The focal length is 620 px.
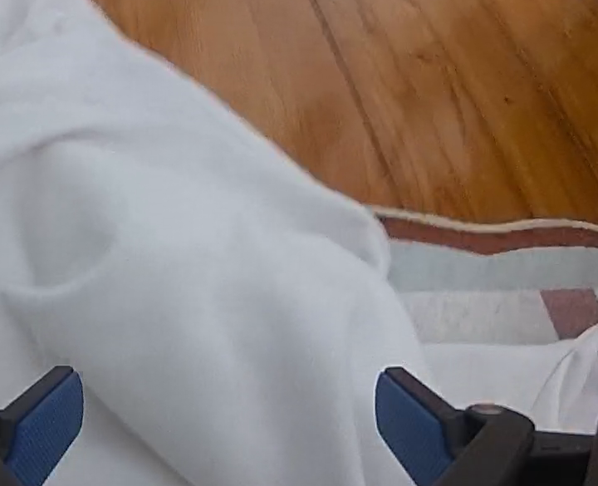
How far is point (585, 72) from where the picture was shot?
720mm

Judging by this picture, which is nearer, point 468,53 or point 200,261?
point 200,261

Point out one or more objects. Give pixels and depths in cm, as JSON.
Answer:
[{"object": "garment", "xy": [84, 236], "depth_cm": 25.3}, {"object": "striped rug", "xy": [482, 302], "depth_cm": 40.3}]

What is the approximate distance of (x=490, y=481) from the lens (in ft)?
0.25

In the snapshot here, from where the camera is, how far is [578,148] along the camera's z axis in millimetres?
591

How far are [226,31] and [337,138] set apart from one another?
4.85 inches

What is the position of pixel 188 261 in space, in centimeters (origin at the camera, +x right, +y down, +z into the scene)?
(-4.3, 0.7, 24.3)

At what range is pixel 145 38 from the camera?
0.42 meters

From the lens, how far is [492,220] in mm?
462

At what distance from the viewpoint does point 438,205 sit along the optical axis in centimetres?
44.4

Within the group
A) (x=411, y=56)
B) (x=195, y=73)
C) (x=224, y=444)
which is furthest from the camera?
(x=411, y=56)

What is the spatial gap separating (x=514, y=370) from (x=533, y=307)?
0.12 metres

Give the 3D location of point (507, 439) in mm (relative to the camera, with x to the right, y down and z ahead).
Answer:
(32, 30, 88)

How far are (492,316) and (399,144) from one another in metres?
0.15

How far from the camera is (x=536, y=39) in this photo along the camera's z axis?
2.321 feet

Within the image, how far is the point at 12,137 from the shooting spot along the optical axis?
0.951 feet

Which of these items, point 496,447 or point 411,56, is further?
point 411,56

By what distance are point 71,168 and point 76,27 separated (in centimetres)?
14.9
